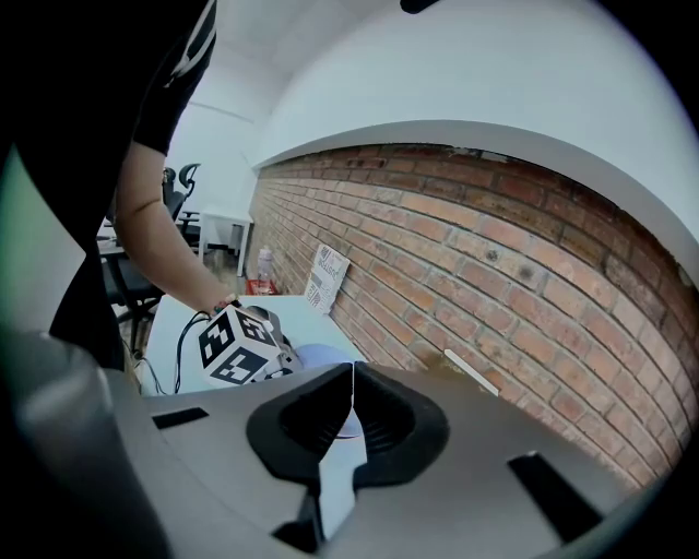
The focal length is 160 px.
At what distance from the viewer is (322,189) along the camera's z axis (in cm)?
81.9

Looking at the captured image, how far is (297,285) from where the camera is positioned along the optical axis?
3.131ft

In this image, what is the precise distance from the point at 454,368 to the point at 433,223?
36.9 cm

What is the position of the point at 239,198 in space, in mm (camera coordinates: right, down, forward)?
(-1761, -1292, 2130)

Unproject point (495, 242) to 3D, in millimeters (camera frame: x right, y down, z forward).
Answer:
(333, -89, 312)

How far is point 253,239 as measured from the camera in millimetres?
1784

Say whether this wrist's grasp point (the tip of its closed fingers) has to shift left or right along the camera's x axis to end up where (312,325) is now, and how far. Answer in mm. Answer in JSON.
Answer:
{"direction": "left", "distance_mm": 144}

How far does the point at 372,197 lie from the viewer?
57.4cm

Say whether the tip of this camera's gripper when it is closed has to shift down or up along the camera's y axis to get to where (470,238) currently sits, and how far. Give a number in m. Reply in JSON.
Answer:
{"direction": "up", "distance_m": 0.158}

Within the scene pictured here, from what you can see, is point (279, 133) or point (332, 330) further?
point (279, 133)

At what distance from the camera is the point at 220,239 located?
2376 millimetres

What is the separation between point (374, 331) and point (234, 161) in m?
2.999

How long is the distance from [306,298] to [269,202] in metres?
1.336

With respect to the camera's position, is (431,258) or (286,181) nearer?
(431,258)

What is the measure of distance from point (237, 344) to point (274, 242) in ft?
4.276

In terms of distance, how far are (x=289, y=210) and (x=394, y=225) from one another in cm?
90.3

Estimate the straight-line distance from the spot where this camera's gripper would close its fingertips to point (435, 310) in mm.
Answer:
382

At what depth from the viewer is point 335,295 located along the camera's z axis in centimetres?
67.3

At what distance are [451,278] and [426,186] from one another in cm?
28.3

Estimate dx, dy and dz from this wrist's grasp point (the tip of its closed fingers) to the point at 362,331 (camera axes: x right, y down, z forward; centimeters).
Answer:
(4.1, 13.1, 48.1)

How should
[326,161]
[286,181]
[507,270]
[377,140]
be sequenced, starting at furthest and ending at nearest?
1. [286,181]
2. [326,161]
3. [377,140]
4. [507,270]

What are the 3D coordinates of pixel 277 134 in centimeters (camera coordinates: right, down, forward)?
(-69.0, -135.0, 115.5)

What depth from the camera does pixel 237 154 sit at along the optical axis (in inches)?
71.69

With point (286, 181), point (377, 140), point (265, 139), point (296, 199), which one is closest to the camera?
point (377, 140)

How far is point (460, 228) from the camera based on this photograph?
1.210 feet

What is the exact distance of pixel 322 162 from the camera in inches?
33.25

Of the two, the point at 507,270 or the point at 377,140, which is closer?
the point at 507,270
